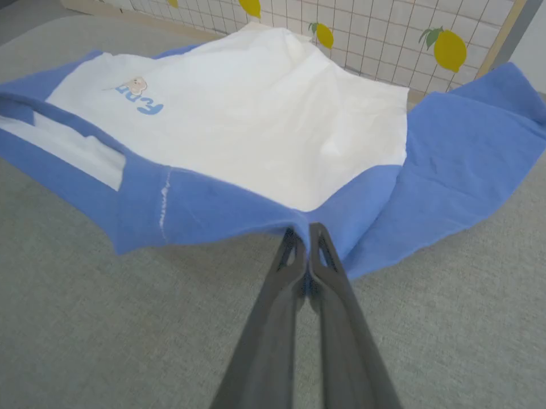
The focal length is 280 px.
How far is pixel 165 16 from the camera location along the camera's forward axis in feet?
3.586

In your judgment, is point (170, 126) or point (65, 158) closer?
point (65, 158)

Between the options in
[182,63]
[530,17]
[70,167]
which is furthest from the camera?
[530,17]

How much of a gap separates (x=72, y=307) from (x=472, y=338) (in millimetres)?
272

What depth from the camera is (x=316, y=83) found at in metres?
0.291

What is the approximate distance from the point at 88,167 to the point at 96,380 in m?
0.133

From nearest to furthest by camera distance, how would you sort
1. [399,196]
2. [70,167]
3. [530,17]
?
[70,167] < [399,196] < [530,17]

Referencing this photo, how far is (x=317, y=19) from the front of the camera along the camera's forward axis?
0.764m

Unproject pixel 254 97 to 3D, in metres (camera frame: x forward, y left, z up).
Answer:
(0.292, 0.018, 0.110)

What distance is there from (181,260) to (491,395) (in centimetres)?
21.8

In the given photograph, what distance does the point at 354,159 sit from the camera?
0.228 m

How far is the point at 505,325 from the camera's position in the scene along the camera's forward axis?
17.0 cm

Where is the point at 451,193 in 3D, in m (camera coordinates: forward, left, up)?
(0.209, -0.141, 0.009)

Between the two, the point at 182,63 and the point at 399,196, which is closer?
the point at 399,196

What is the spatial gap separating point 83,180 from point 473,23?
2.573ft

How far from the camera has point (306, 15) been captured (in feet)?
2.540

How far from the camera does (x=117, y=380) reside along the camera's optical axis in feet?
0.589

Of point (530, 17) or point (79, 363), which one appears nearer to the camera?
point (79, 363)

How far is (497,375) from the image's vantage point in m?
0.155

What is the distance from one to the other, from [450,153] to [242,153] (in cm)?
18.0

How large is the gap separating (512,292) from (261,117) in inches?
9.80

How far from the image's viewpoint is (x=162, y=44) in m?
0.413

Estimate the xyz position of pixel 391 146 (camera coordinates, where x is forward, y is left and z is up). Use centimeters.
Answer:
(23.6, -10.4, 5.1)
